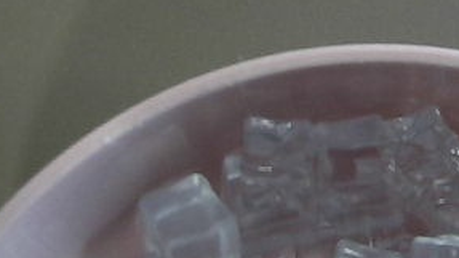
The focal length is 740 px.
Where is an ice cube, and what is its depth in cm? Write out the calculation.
Position in the image: (189, 231)
Endpoints: (144, 250), (239, 235)
Size in pixels = sqrt((239 - 144)^2 + (250 - 235)^2) = 96 px
True size: about 2.6 cm
Distance from the camera = focal length * true size / size in pixels = 740 * 2.6 / 96 = 20.0 cm
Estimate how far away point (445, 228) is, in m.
0.198
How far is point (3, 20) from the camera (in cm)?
24.1
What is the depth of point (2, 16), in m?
0.241
